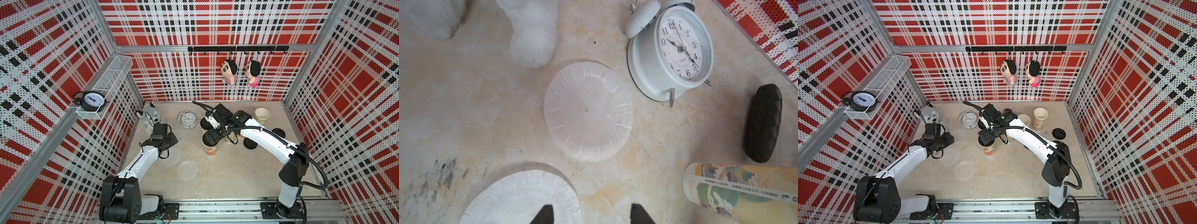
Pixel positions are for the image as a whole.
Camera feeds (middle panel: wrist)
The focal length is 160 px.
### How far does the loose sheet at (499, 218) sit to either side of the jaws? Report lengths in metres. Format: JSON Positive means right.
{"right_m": -0.091}

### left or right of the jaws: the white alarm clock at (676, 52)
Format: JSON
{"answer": "right"}

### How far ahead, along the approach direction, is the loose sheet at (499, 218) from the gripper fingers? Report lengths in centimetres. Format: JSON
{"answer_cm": 3.9}

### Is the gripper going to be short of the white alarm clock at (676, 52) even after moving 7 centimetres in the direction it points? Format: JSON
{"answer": true}

